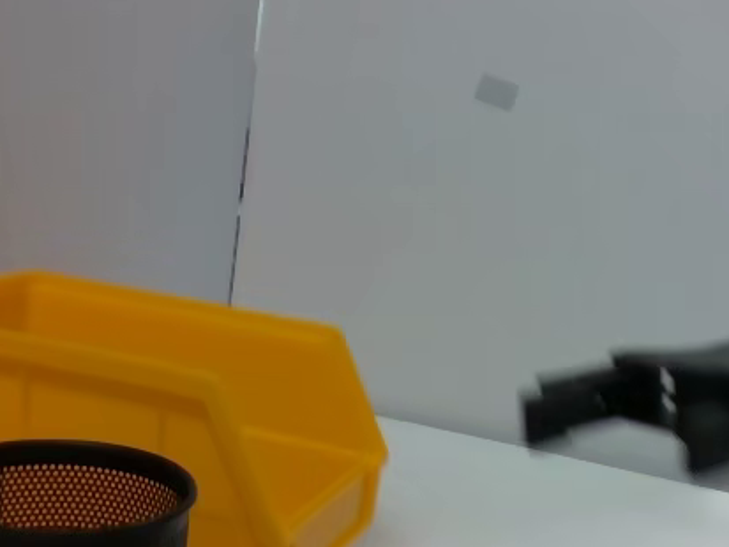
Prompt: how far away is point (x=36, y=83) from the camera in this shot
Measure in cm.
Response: 62.6 centimeters.

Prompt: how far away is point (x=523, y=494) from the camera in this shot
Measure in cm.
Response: 69.9 centimeters.

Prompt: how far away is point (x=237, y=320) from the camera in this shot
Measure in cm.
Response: 55.4 centimeters.

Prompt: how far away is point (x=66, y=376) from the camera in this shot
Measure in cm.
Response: 44.1 centimeters.

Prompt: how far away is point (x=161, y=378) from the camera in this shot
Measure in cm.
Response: 42.3 centimeters.

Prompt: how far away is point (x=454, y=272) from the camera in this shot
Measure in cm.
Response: 83.6 centimeters.

